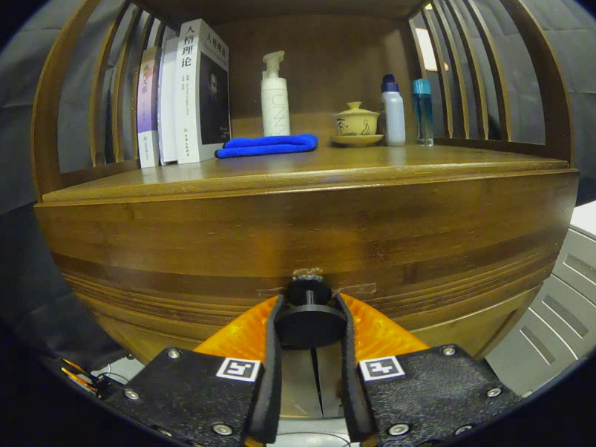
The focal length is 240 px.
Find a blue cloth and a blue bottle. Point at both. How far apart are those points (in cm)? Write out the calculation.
Blue cloth: pixel (280, 143), depth ≈ 32.7 cm
Blue bottle: pixel (418, 85), depth ≈ 36.0 cm
Gap in the image plane ≈ 27.7 cm
Depth gap = 36.0 − 32.7 = 3.3 cm
Straight-line distance = √(gap in the image plane² + depth gap²) = √(27.7² + 3.3²) = 27.9 cm
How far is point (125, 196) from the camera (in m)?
0.129
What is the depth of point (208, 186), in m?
0.131
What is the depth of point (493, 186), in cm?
12.8
